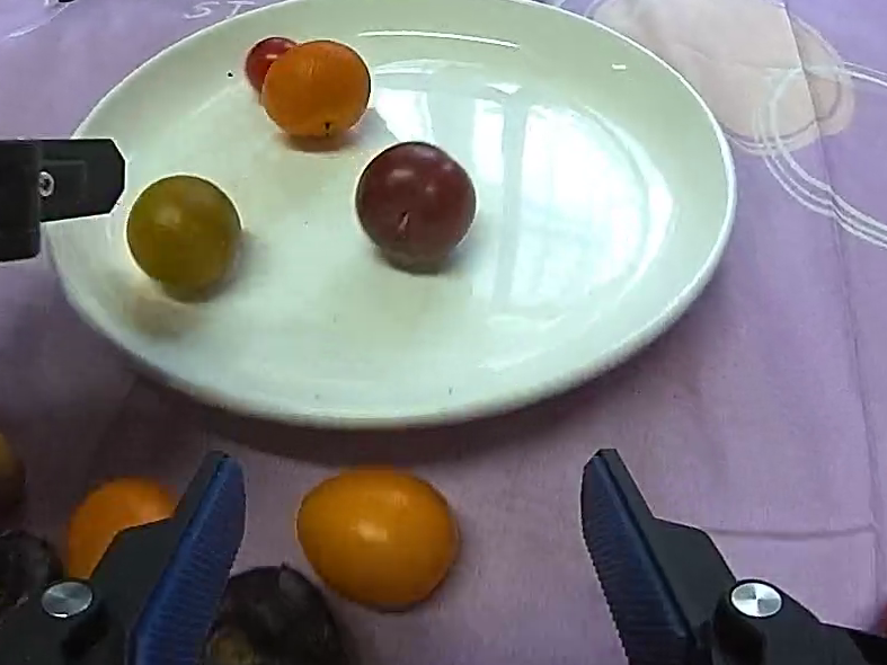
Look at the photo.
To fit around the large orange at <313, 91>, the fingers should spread 45 mm.
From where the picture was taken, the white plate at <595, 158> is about 273 mm away.
